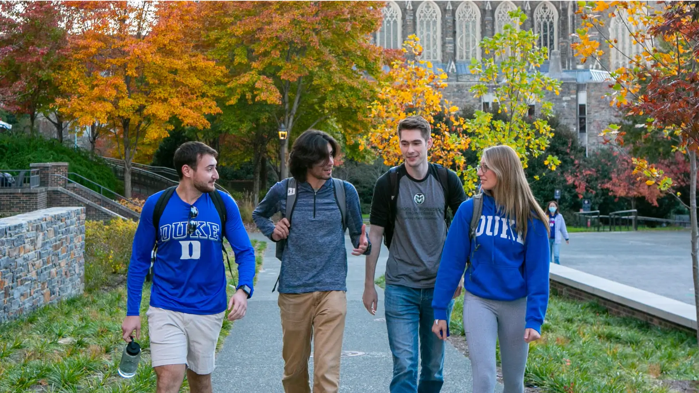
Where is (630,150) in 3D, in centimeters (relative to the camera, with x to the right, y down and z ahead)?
(1521, -247, 4022)

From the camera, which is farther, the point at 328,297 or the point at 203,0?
the point at 203,0

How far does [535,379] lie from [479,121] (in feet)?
20.7

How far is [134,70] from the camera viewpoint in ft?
90.8

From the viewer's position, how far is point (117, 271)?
1363cm

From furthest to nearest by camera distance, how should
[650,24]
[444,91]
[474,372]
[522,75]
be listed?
[444,91] → [522,75] → [650,24] → [474,372]

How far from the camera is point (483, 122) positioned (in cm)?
1120

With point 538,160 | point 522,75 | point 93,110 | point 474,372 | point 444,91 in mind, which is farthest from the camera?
point 444,91

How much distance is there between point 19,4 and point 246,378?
26.4 metres

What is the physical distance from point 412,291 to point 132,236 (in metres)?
10.1

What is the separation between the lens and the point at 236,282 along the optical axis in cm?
1188

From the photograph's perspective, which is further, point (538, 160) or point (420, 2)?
point (420, 2)

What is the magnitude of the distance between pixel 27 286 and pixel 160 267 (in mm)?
6281

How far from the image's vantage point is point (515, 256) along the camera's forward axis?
386 cm

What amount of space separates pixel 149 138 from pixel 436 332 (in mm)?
26134

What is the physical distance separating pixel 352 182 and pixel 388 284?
3991 centimetres

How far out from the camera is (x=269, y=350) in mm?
7305

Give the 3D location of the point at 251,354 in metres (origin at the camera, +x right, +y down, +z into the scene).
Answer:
(-0.93, 1.50, 7.05)

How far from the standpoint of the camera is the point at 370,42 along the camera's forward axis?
60938 mm

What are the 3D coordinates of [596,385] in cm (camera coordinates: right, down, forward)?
(178, 135, 533)

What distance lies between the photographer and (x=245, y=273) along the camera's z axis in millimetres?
4016

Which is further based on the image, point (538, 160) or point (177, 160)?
point (538, 160)

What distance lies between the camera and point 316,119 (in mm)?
32281
